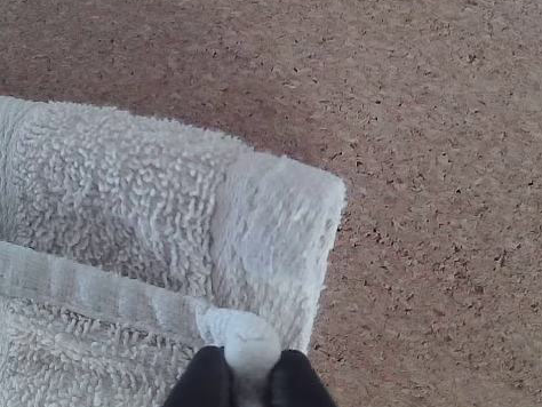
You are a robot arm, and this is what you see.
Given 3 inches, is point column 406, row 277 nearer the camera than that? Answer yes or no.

no

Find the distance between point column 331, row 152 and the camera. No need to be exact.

6 inches

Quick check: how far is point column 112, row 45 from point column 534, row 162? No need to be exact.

4 inches

